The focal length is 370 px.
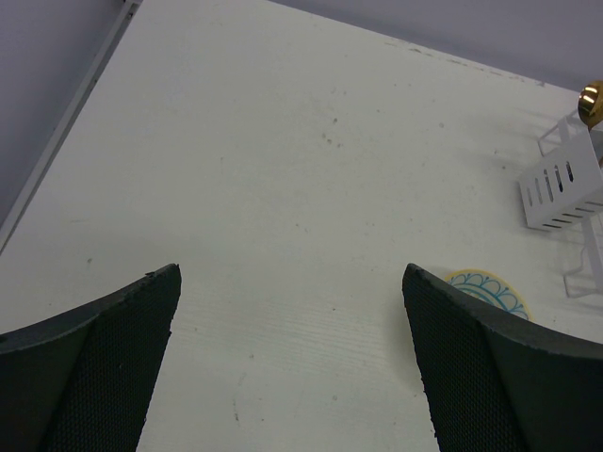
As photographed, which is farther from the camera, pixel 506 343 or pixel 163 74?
pixel 163 74

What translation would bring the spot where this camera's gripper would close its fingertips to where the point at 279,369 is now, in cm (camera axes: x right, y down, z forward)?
(-2.0, 11.6, 21.6)

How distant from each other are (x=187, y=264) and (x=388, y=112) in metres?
0.35

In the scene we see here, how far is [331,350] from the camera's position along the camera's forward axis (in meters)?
0.38

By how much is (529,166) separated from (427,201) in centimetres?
19.5

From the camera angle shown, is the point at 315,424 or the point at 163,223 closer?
the point at 315,424

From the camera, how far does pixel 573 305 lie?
1.512 feet

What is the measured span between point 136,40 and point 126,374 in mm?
525

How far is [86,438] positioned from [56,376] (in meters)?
0.02

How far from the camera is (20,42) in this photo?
39.1 centimetres

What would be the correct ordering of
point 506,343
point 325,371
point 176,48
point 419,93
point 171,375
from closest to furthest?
point 506,343 → point 171,375 → point 325,371 → point 176,48 → point 419,93

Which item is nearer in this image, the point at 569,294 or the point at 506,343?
the point at 506,343

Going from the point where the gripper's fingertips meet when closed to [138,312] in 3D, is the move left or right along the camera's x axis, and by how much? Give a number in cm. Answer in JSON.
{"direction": "left", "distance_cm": 4.5}

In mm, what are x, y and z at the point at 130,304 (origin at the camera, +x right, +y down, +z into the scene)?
(-53, 23, 110)

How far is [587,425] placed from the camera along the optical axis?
5.6 centimetres

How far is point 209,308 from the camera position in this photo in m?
0.38

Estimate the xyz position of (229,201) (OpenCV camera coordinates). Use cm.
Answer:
(-9.1, -3.3, 42.7)

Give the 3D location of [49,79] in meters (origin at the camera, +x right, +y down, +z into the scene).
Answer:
(-0.316, -0.183, 0.444)

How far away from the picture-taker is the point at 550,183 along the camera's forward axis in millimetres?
458

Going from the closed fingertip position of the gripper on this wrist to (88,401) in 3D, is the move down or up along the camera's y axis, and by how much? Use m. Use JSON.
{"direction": "down", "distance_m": 0.018}

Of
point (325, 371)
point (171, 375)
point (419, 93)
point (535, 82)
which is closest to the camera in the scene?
point (171, 375)

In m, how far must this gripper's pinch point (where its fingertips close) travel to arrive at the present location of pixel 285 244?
0.27

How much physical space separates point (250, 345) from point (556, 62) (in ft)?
2.19

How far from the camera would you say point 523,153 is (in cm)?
55.1

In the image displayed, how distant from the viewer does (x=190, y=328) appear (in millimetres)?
364

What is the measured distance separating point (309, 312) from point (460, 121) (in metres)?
0.37

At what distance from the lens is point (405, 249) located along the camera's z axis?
446 mm
